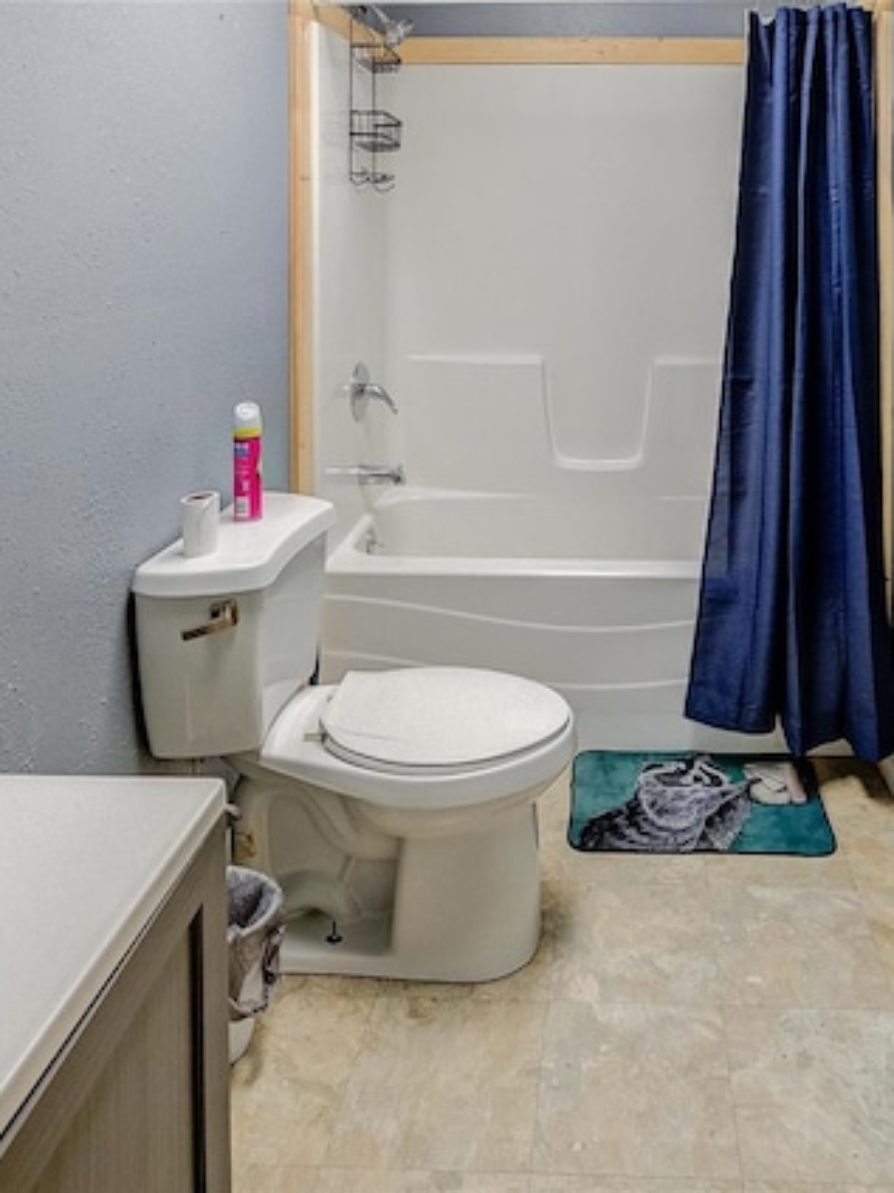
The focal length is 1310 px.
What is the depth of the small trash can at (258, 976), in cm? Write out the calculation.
Opposite edges: (234, 865), (237, 1061)
Real size ≈ 28.4 cm
Size in pixels = √((237 - 234)² + (1061 - 865)²) = 196 px
Depth = focal length · real size / size in pixels = 1310 · 28.4 / 196 = 189.8 cm
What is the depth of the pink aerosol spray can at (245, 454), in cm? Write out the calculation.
Opposite edges: (247, 401), (247, 521)
Real size ≈ 20.2 cm
Size in pixels = 521 - 401 = 120 px
Depth = focal length · real size / size in pixels = 1310 · 20.2 / 120 = 220.5 cm
